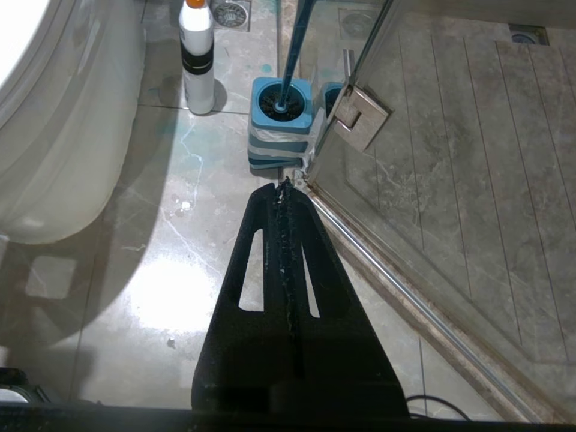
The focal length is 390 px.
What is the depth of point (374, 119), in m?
0.475
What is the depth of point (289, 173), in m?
0.733
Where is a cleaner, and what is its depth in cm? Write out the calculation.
Location: (197, 35)
Edges: (181, 57), (213, 56)
Apparent size = sqrt((213 - 181)**2 + (57 - 56)**2) = 32 px
Actual size ~ 5.4 cm
Depth = focal length * actual size / apparent size = 390 * 5.4 / 32 = 65.8 cm
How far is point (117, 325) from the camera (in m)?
0.670
